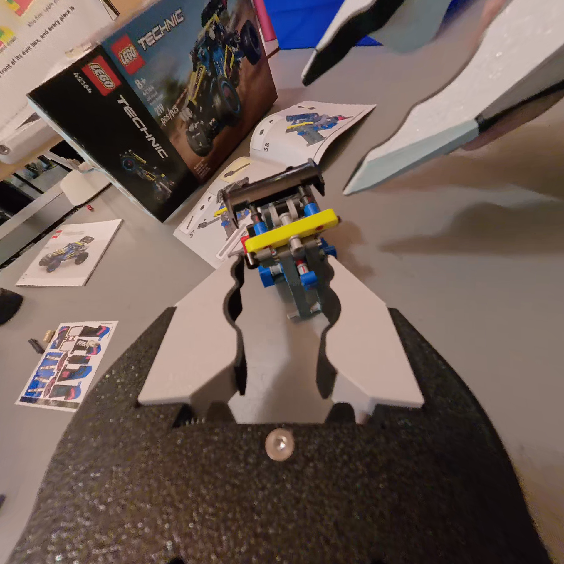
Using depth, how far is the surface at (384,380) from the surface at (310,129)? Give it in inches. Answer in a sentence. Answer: Measured in 3D, the distance from the surface at (384,380) to the surface at (310,129) is 10.6 in.
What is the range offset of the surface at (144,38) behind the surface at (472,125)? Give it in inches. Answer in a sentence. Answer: The camera's distance to the surface at (144,38) is greater than its distance to the surface at (472,125) by 4.5 in.
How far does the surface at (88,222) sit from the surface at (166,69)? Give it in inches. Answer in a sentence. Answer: The segment joining the surface at (166,69) and the surface at (88,222) has a length of 9.7 in.
